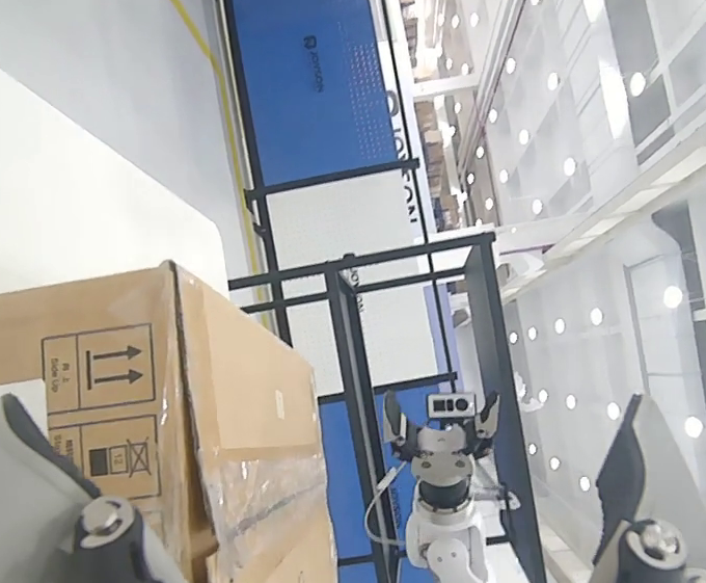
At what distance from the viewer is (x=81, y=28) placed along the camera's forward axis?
178.1 centimetres

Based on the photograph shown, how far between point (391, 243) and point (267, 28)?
5.171 ft

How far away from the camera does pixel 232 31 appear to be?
11.377 ft

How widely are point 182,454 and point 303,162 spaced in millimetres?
3255

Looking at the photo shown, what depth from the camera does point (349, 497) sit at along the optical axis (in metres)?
2.93

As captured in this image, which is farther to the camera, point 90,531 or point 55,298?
point 55,298

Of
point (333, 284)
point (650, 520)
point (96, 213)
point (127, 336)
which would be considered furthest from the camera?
point (333, 284)

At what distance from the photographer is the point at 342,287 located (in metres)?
1.12

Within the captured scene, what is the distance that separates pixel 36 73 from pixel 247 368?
1.59m

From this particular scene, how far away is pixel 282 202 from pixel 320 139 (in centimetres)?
45.3

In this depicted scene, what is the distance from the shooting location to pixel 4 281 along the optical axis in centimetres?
34.1

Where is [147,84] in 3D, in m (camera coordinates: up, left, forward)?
(0.842, 0.842, 2.239)

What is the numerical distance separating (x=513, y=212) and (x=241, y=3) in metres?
4.88

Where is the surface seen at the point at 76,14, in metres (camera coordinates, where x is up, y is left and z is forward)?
(0.890, 0.891, 1.769)

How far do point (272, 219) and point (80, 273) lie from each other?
115.01 inches

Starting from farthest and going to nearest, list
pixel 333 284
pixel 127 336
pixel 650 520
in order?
pixel 333 284
pixel 127 336
pixel 650 520

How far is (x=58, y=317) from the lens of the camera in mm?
213

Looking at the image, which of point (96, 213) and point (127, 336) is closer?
point (127, 336)

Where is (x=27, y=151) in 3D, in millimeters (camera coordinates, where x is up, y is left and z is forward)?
(104, 242, 398)

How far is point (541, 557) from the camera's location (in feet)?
3.16

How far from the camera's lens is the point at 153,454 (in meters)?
0.19

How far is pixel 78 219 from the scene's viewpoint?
44.5 centimetres
